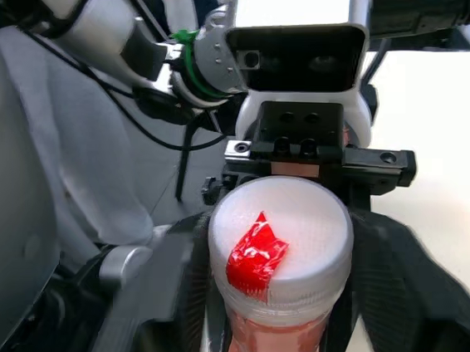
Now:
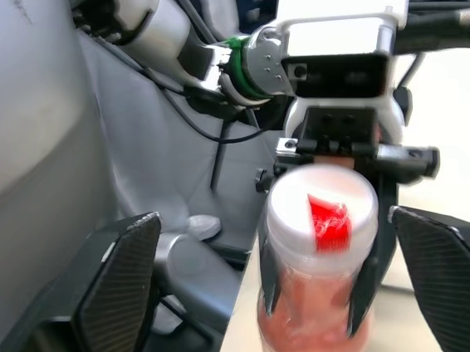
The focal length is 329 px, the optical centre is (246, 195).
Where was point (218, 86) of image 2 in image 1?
[170, 86]
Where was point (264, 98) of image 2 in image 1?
[221, 98]
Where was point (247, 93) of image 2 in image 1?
[201, 93]
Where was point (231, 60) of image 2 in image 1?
[182, 56]
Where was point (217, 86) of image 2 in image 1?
[169, 86]
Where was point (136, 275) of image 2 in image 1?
on the gripper
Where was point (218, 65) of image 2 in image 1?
[168, 62]
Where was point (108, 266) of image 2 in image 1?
on the gripper
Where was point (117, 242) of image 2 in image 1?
on the gripper
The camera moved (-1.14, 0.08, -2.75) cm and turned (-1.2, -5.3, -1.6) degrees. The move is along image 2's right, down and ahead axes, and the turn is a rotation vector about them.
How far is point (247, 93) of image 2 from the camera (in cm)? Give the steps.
Same point in image 1: (201, 93)
Lens distortion: small
Corrected for the turn = (201, 93) rotated by (1.2, 5.3, 1.6) degrees = (234, 85)
Disparity in x = 234 - 247 = -13 px
Pixels from centre = 234 - 246 = -12 px
Depth = (focal length * move right - pixels from centre * move ahead) / disparity = (329 * (-1.14) - (-12) * (-2.75)) / (-13) = (-375.06 - 33) / (-13) = -408.06 / (-13) = 31.4 cm
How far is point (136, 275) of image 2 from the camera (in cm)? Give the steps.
Same point in image 1: it moves with the camera, so can't triangulate
Estimated depth: about 7.9 cm
